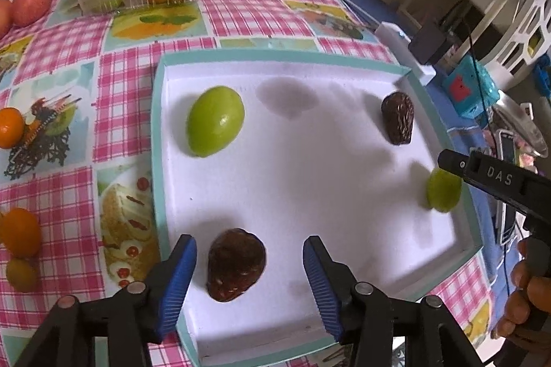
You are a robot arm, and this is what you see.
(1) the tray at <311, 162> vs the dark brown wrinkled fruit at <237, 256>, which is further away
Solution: The tray.
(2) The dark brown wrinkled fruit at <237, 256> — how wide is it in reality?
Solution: Approximately 3.3 centimetres.
